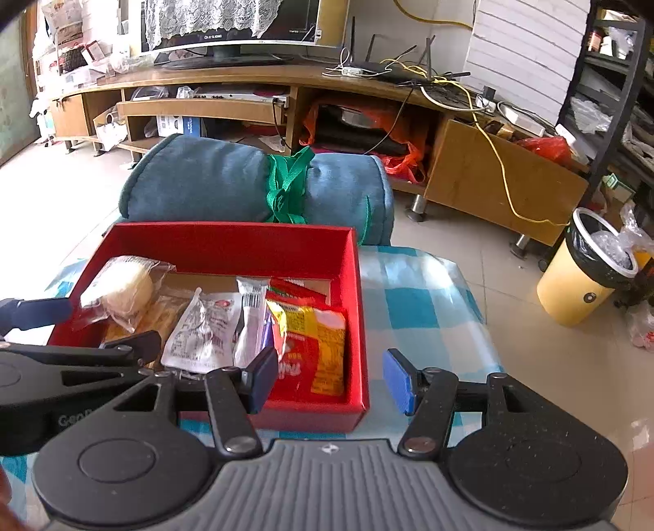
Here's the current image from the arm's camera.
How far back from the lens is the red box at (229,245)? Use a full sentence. From where the picture was taken, the red box at (229,245) is about 306 mm away.
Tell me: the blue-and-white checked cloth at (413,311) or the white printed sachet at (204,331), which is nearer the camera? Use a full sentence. Weighing the blue-and-white checked cloth at (413,311) against the white printed sachet at (204,331) for camera distance, the nearer is the white printed sachet.
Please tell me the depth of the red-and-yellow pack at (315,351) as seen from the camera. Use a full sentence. The depth at the red-and-yellow pack at (315,351) is 224 mm.
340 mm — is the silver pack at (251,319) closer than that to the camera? Yes
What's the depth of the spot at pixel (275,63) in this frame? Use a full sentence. From where the picture was taken, the spot at pixel (275,63) is about 758 mm away.
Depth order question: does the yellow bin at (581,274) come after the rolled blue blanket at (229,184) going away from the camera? Yes
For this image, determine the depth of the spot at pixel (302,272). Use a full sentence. The z-distance from the camera to the spot at pixel (302,272) is 334 mm.
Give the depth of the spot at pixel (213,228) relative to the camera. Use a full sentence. In this image, the depth of the spot at pixel (213,228) is roughly 292 mm.
